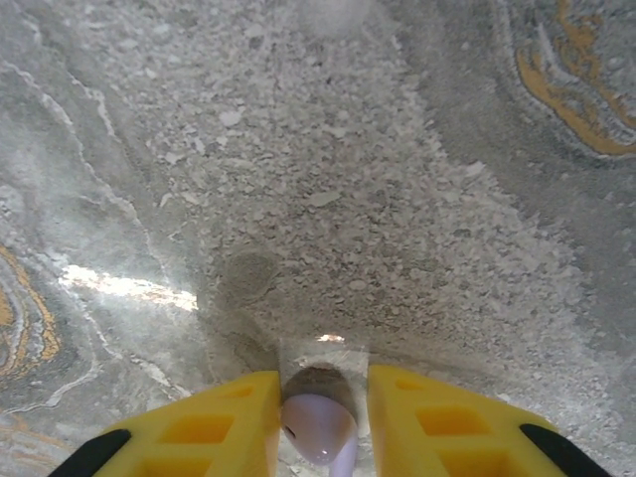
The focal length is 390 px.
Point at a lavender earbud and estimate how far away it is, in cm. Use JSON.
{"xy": [318, 427], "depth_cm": 8.9}
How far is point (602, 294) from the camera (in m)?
0.084
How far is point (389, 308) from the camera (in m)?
0.086
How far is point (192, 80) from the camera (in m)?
0.069
